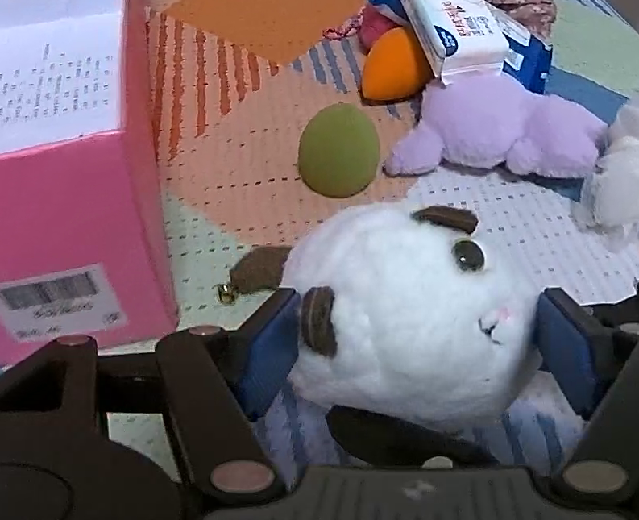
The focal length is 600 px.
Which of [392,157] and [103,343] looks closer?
[103,343]

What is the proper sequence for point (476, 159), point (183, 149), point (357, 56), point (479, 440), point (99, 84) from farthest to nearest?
point (357, 56)
point (99, 84)
point (183, 149)
point (476, 159)
point (479, 440)

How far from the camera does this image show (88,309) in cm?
21.4

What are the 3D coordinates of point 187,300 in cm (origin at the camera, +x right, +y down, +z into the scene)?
(-5.7, 1.8, 25.8)

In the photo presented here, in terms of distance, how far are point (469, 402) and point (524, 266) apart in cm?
14.1

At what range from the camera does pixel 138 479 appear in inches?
2.57

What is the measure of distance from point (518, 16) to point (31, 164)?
339mm

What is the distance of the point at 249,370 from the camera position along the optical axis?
11.0cm

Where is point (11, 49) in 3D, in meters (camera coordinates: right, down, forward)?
(-0.224, -0.136, 0.368)

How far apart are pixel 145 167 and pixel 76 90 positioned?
16.6cm

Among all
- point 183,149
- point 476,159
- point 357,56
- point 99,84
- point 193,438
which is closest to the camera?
point 193,438

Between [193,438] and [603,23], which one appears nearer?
[193,438]

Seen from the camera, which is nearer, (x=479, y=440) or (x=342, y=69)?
(x=479, y=440)

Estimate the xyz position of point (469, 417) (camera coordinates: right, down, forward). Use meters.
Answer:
(0.036, 0.040, 0.143)

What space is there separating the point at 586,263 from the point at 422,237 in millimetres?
159

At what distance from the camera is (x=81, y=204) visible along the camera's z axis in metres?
0.174

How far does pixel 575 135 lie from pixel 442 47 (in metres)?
0.081

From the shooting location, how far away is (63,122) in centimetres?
32.0

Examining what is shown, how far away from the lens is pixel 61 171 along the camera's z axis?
16.2cm

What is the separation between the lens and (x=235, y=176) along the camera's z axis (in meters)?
0.304

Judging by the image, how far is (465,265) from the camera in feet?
0.449

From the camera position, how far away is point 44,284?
7.77 inches

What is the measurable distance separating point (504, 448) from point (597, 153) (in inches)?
6.13
